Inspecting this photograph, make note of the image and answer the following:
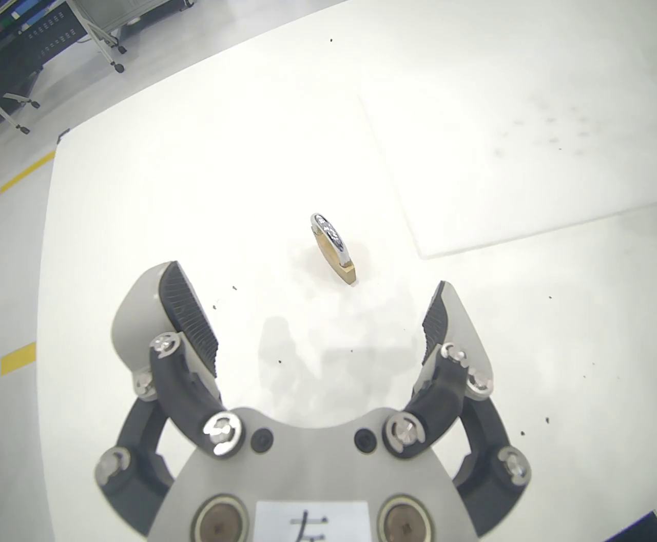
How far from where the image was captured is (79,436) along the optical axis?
0.662 feet

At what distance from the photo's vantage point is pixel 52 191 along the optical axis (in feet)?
0.99

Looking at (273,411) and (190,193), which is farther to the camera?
(190,193)

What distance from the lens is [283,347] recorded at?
0.634 ft

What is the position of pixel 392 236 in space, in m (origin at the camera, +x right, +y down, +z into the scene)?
(0.061, -0.029, 0.203)

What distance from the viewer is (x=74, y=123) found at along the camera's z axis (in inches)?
67.57

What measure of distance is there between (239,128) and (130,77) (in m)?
2.40

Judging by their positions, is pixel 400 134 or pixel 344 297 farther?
pixel 400 134

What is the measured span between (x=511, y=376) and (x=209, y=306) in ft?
0.78

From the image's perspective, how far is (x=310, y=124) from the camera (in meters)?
0.25

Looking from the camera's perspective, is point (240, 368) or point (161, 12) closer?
point (240, 368)

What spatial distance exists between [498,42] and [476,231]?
243 millimetres

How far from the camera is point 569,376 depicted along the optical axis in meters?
0.15

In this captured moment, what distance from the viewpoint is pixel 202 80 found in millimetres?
309

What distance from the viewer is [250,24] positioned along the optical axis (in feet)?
5.42

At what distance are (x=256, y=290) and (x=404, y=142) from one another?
0.19 meters

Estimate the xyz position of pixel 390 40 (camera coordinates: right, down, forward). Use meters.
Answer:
(0.085, -0.274, 0.274)
